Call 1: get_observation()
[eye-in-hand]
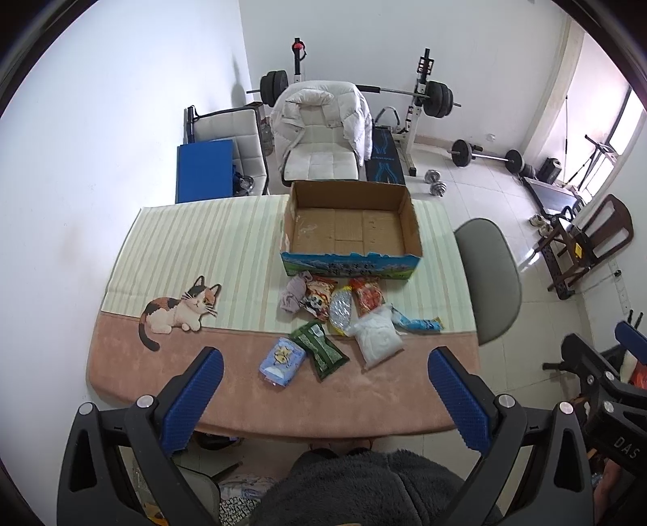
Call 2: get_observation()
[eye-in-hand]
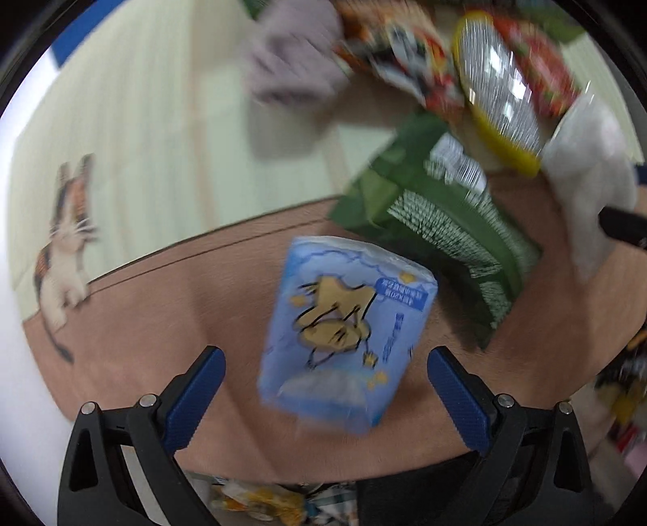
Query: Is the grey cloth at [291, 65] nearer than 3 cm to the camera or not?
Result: No
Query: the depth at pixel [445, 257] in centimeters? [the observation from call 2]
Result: 8.8 cm
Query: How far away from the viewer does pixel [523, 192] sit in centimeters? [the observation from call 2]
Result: 9.6 cm
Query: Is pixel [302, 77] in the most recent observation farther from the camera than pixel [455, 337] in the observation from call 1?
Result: No
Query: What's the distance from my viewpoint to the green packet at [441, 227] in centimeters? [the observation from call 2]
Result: 8.0 cm
